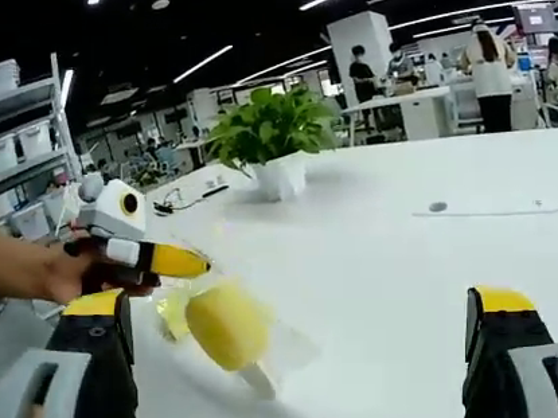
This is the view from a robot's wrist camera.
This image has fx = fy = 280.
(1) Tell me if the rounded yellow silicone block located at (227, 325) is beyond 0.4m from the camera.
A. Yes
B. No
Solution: B. No
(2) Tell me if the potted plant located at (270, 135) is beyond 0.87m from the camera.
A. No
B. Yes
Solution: A. No
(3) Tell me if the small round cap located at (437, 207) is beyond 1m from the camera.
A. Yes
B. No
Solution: B. No
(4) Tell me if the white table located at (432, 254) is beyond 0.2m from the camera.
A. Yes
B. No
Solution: A. Yes
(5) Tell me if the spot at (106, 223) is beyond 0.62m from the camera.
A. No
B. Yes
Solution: A. No
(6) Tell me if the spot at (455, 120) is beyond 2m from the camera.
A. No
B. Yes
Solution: B. Yes
